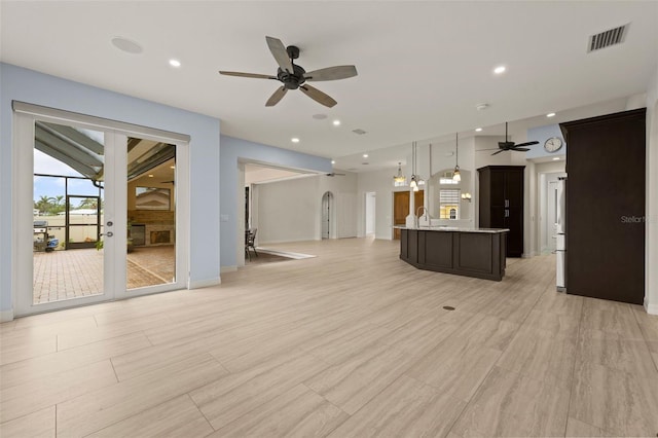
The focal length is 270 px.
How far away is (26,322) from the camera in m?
3.17

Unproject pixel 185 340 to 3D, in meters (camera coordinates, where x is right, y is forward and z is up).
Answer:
(-1.43, 2.73, -1.21)

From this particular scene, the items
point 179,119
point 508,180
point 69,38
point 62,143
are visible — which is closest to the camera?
point 69,38

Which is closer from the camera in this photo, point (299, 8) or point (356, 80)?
point (299, 8)

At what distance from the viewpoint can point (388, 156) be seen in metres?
10.3

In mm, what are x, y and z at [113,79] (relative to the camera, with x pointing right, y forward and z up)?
(-2803, 3566, 1813)

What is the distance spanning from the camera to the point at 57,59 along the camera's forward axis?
3109 millimetres

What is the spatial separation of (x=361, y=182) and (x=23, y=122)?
12.7m

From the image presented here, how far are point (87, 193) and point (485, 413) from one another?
17.0ft

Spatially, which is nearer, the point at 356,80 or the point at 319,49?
the point at 319,49

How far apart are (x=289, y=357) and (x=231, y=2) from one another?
10.1 ft

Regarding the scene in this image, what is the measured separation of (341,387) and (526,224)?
27.4 feet

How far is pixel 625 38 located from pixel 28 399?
5.93 metres

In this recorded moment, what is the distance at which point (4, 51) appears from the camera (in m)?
2.96

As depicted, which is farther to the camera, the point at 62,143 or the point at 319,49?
the point at 62,143

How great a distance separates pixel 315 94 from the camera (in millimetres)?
3088

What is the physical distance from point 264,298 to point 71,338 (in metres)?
2.12

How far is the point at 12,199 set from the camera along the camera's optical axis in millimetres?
3230

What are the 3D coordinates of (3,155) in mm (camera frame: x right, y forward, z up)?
(-3757, 3164, 730)

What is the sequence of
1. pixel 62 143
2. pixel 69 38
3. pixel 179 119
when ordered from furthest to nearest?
pixel 179 119, pixel 62 143, pixel 69 38

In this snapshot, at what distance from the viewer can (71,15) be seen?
2.46 metres

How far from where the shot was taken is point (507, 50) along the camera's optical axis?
2961mm

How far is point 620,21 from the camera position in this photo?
2516 mm
